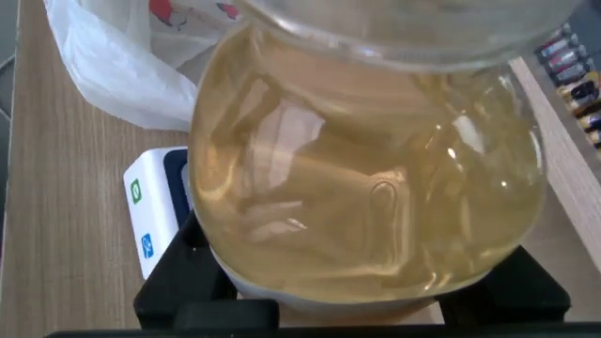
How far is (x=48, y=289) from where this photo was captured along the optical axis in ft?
0.699

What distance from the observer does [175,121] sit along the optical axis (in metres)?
0.281

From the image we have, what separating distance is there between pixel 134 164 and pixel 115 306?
111 mm

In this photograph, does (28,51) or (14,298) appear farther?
(28,51)

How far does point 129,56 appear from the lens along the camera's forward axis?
0.754 ft

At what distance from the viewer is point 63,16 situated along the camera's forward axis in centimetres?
25.4

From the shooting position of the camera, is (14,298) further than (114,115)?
No

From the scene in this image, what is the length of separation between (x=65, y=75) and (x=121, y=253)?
0.563 feet

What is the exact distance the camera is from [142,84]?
0.241 m

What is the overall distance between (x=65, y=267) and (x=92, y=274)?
1.9 centimetres

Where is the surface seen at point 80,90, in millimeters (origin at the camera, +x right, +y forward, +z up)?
(-183, 254, 64)

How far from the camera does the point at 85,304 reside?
0.222 meters

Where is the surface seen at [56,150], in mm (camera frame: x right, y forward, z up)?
(-200, 251, 14)

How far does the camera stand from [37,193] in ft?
0.758

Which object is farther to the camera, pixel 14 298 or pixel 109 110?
pixel 109 110

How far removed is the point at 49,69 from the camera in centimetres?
27.2

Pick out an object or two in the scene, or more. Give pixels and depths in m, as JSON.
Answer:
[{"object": "shopping bag", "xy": [103, 56], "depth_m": 0.228}, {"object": "scanner", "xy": [155, 221], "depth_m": 0.236}]

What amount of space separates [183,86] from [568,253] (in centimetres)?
34.3
